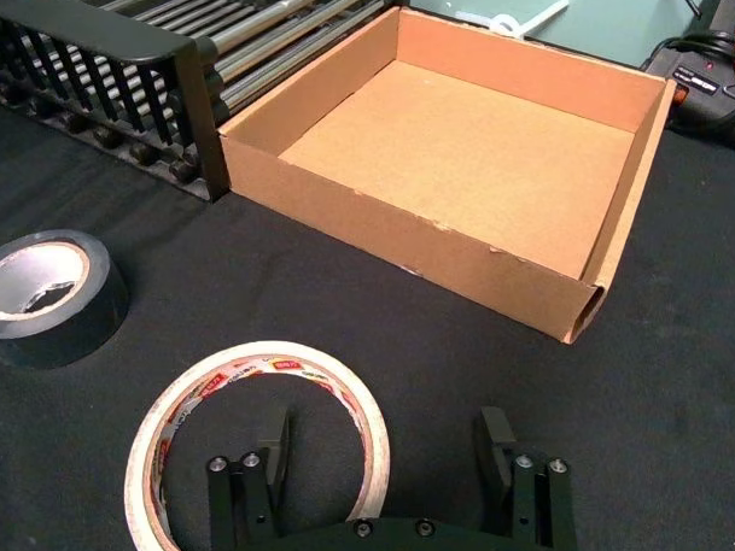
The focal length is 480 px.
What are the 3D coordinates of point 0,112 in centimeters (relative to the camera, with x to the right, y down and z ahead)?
(-25.0, -11.1, 32.2)

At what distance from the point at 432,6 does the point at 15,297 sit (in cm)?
42.4

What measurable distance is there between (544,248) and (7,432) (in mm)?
251

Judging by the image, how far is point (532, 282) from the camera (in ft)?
0.647

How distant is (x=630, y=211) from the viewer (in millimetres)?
211

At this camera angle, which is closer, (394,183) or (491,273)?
(491,273)

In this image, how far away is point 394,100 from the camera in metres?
0.340

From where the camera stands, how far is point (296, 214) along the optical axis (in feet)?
0.833

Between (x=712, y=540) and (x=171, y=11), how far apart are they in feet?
1.619

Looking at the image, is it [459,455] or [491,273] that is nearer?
[459,455]

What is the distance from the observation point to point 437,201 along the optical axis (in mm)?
271

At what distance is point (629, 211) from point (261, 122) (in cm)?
19.4

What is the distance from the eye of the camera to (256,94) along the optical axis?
0.265 metres

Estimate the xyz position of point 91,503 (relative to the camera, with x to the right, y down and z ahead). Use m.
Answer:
(-0.096, 0.079, 0.163)

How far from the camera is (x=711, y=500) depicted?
168 millimetres

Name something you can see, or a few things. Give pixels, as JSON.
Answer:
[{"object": "white tape", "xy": [257, 431]}, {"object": "silver tape", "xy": [45, 297]}]

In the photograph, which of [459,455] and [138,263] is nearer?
[459,455]

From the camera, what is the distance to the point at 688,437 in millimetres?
184
